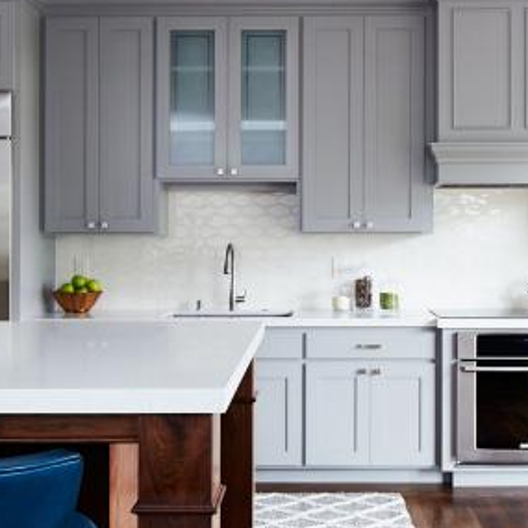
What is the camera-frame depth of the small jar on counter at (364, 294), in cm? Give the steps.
Edge pixels: (363, 275), (363, 310)
Physical size parallel to the image plane ≈ 20.0 cm
Apparent size = 310 − 275 = 35 px
Focal length ≈ 890 px
Distance = focal length × physical size / apparent size = 890 × 20.0 / 35 = 508.6 cm
